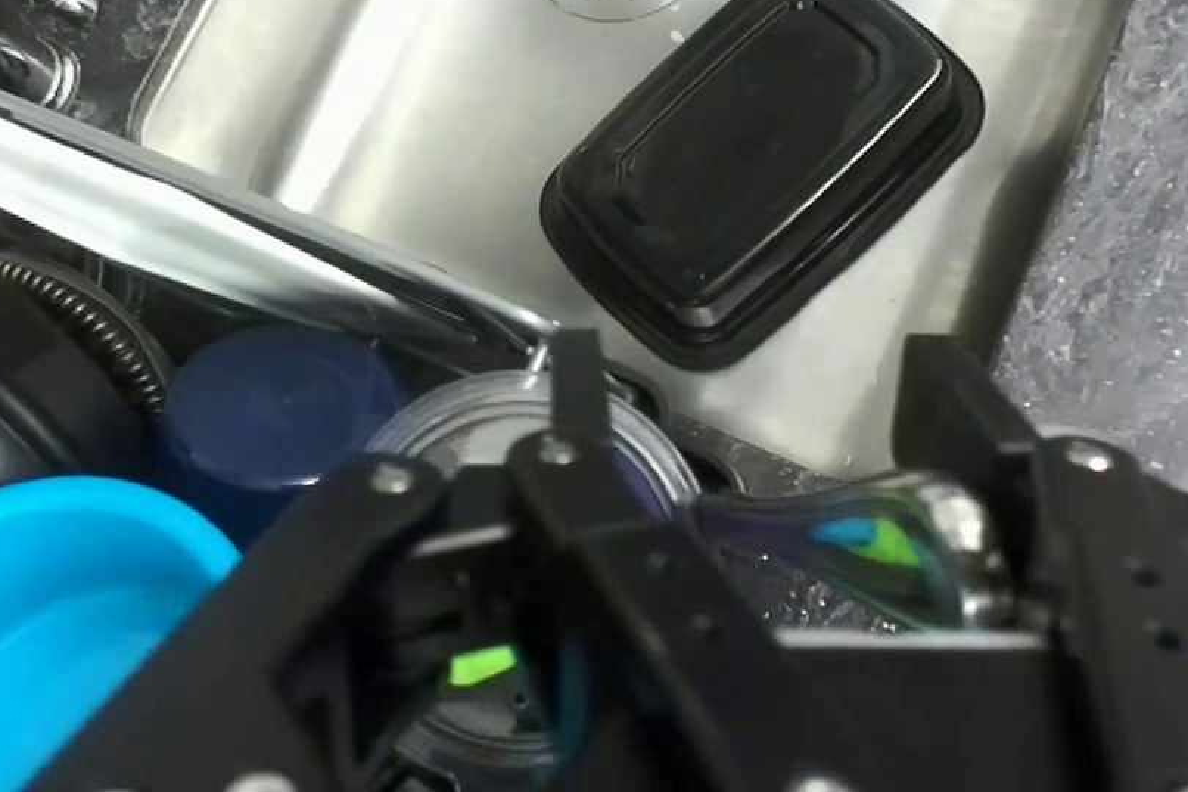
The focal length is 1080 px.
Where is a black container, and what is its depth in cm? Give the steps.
Pixel: (771, 160)
Edges: (603, 307), (912, 17)
Size in pixels = √((912 − 603)² + (307 − 17)²) = 424 px
Real size ≈ 22.2 cm
Depth = focal length × real size / size in pixels = 1080 × 22.2 / 424 = 56.5 cm
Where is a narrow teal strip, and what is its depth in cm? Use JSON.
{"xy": [572, 680], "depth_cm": 10.6}
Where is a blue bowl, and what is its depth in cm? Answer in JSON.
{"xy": [6, 631], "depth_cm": 24.6}
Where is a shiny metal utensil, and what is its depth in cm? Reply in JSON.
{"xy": [948, 533], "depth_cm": 14.0}
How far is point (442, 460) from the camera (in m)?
0.220
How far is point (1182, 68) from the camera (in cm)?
41.4
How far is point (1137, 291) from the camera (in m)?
0.395
